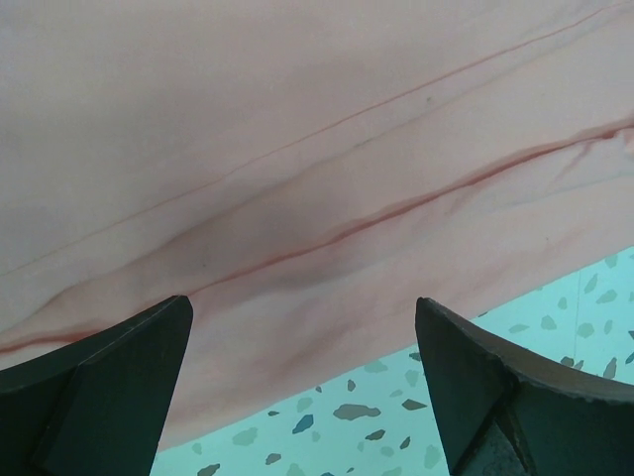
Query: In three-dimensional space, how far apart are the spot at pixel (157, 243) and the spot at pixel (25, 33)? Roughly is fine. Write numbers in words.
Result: Nine centimetres.
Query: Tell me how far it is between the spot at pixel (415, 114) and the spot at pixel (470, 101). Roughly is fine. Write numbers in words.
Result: Three centimetres.
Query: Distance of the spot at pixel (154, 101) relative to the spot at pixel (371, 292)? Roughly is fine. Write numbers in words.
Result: Fourteen centimetres.
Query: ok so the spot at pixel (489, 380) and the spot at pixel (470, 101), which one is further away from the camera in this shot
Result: The spot at pixel (470, 101).
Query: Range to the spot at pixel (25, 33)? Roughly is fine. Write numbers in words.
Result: Fourteen centimetres.
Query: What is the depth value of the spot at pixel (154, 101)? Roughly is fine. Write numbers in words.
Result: Sixteen centimetres.
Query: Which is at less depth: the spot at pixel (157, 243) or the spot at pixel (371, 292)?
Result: The spot at pixel (157, 243).
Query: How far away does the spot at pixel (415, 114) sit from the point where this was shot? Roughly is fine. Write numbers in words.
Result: Nineteen centimetres.
